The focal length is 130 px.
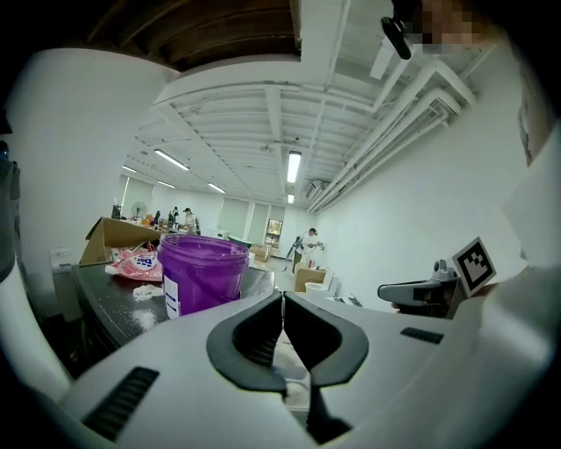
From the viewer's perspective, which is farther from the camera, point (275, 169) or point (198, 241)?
point (275, 169)

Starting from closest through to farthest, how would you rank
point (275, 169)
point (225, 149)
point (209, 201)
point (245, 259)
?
point (245, 259), point (225, 149), point (275, 169), point (209, 201)

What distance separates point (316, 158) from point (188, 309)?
275.9 cm

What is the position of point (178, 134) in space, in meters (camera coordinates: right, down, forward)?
(-2.068, -1.883, 1.969)

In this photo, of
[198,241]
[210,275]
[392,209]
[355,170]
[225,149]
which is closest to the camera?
[210,275]

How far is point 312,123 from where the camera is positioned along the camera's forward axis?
1.545 metres

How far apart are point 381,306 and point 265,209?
13.789 feet

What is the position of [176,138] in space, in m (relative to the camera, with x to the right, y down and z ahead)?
(-2.214, -1.907, 2.085)

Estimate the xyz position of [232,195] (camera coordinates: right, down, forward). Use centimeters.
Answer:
(-172.2, -115.7, 460.9)

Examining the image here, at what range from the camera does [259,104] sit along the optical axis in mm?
1363

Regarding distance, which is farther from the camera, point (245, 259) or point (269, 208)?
point (269, 208)

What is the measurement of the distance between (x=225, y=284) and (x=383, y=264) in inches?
69.16

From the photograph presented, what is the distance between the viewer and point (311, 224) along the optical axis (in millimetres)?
4656

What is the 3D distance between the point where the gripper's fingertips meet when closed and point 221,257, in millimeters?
113

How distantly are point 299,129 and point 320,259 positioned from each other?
11.201ft

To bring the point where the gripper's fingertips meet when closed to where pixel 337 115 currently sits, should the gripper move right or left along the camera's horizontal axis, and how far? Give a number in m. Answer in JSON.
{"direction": "right", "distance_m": 0.719}

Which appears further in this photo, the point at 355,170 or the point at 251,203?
the point at 251,203

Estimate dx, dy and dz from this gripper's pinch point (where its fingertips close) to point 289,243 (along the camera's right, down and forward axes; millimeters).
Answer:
(342, 538, 4499)

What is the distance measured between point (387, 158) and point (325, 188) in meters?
1.920

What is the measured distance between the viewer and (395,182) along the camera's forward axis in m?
1.300

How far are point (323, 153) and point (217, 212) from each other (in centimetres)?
381.4

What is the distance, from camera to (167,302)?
160mm

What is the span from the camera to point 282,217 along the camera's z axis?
4.673m

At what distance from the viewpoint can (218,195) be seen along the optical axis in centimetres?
446.4

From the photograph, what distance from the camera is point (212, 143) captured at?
2.381 metres

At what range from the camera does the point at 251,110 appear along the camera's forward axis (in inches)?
58.21

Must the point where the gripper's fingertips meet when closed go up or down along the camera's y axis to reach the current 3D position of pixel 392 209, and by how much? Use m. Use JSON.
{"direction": "up", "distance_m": 0.270}
